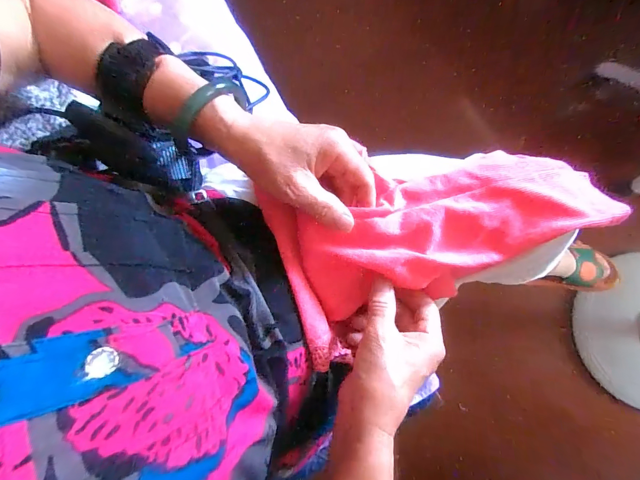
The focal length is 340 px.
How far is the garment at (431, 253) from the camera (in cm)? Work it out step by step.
Endpoints: (299, 316), (630, 209)
Physical size: about 31.4 cm
Apparent size = sqrt((630 - 299)^2 + (316 - 209)^2) = 348 px
Distance from the camera = focal length * physical size / apparent size = 340 * 31.4 / 348 = 30.7 cm
